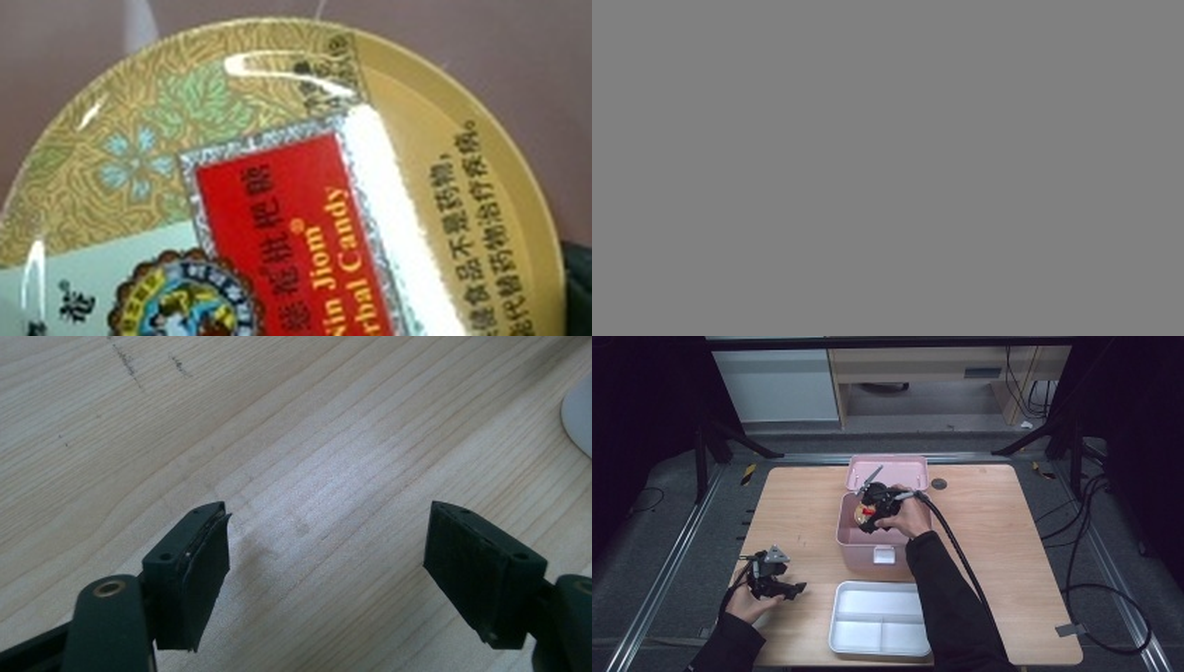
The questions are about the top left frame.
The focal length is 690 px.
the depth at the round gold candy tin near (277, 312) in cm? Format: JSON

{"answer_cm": 7.9}

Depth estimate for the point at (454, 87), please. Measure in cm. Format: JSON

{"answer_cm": 8.7}

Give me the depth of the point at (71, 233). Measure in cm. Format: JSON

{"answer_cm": 7.6}

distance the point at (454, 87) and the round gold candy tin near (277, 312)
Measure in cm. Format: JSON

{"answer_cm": 3.4}

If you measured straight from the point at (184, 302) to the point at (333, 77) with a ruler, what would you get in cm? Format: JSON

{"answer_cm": 3.2}

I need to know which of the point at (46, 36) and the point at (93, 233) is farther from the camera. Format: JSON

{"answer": "point at (46, 36)"}

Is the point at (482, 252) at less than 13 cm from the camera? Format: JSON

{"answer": true}

